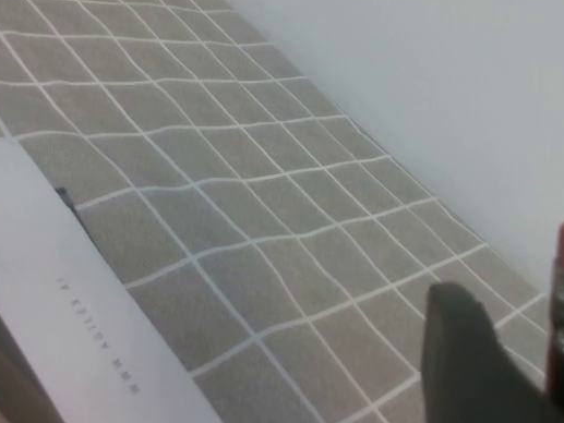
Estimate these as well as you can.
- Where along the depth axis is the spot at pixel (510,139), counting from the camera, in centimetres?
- 43.3 cm
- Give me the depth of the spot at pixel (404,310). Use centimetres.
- 34.3 cm
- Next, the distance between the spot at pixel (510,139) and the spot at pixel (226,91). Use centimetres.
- 18.8 cm
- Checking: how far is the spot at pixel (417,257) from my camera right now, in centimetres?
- 38.8 cm
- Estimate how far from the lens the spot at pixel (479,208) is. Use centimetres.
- 45.5 cm
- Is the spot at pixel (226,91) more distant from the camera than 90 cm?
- No
